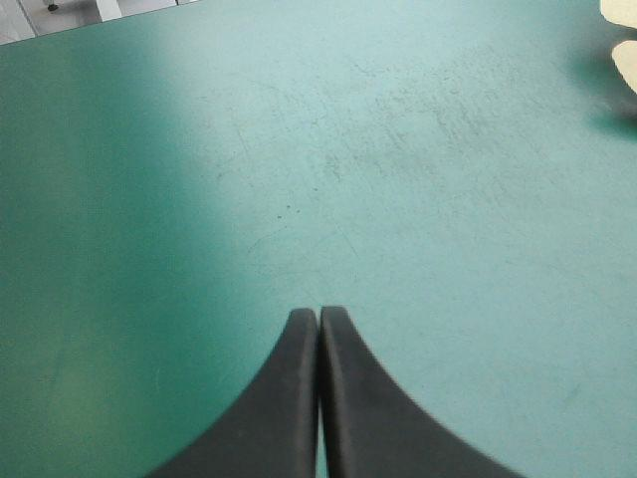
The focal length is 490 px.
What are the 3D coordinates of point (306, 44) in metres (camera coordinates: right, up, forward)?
(-0.010, 0.201, 0.583)

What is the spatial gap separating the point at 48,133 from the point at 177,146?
0.147 m

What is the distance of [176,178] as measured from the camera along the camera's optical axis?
1.472ft

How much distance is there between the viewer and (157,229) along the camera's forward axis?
40.9 centimetres

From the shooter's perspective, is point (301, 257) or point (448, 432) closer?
point (448, 432)

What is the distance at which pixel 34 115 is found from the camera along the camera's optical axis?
538 mm

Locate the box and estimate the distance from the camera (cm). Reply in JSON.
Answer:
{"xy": [627, 65], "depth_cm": 44.4}

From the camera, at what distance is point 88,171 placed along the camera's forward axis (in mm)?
467

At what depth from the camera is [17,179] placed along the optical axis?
46.9cm

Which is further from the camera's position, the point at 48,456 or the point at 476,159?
the point at 476,159

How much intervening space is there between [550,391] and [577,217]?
0.145 meters

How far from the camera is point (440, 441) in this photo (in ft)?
0.215

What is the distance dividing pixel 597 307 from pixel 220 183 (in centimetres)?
30.5

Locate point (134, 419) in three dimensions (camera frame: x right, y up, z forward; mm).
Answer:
(-110, -126, 306)

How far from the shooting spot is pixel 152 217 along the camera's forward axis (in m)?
0.419

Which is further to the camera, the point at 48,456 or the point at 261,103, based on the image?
the point at 261,103

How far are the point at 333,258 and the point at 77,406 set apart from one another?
19.6 centimetres

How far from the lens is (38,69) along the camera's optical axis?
602 mm
